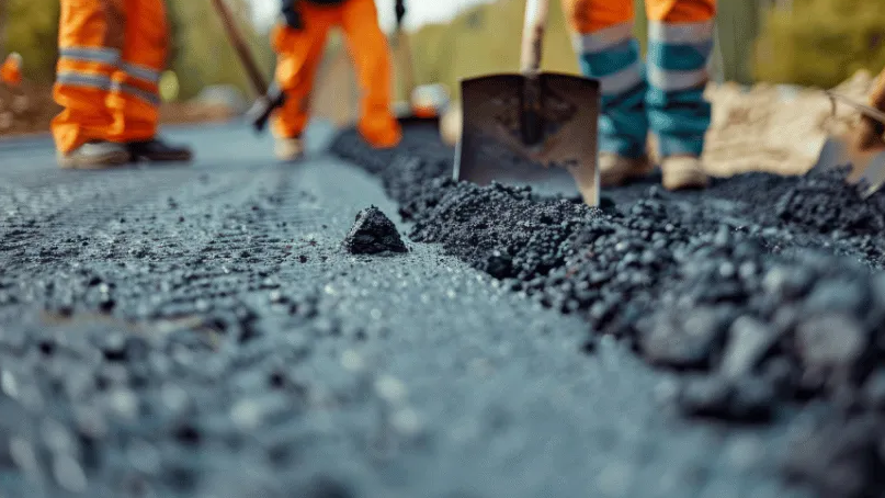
Ranking the orange high-visibility trousers at (361, 54) and the teal trouser leg at (679, 86) by distance from the camera, which comes out farther? Tell me briefly.
That's the orange high-visibility trousers.
Ranking the point at (671, 352) and the shovel at (248, 65) by distance from the camera, which comes out farther? Tell me briefly.
That's the shovel at (248, 65).
Ranking the point at (9, 94) and the point at (600, 41) by distance from the camera, which comes out farther? Tell me briefly.
That's the point at (9, 94).
The point at (487, 150) — depth? Tell me briefly.
I'd say 172 centimetres.
Measure how far the shovel at (248, 65) and the teal trouser leg at (679, 86) are from each other. Tell me briefly.
Roughly 202 centimetres.
